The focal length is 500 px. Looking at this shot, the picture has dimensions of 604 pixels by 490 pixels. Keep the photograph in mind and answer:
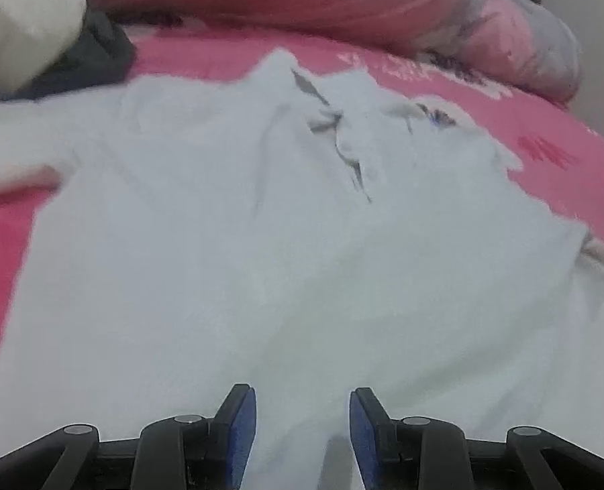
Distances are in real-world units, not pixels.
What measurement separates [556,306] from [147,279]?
0.756 feet

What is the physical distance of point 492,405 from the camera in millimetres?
199

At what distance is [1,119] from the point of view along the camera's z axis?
0.296 metres

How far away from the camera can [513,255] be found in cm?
31.1

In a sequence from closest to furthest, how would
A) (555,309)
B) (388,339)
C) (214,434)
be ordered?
(214,434)
(388,339)
(555,309)

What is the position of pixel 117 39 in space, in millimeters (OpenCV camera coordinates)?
(-177, -201, 436)

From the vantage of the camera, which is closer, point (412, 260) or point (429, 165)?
point (412, 260)

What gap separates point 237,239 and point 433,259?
0.113 meters

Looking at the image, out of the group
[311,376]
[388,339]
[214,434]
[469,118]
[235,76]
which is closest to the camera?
[214,434]

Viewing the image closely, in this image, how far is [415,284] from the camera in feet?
0.855

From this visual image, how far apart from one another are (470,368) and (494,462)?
13.3 cm

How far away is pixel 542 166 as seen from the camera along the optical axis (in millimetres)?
557

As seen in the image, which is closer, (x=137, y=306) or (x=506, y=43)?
(x=137, y=306)

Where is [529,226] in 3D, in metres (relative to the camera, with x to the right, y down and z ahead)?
(0.168, -0.016, 0.349)

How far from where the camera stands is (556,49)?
0.938m

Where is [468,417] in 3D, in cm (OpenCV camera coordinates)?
(6.8, 6.9, 18.9)

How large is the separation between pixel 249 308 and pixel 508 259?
0.180m

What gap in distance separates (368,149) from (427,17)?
1.544 ft

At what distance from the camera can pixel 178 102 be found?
0.392 m

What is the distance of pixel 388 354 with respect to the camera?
0.212 m

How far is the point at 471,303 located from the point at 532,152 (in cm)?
41.9

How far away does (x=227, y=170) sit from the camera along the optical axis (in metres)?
0.319
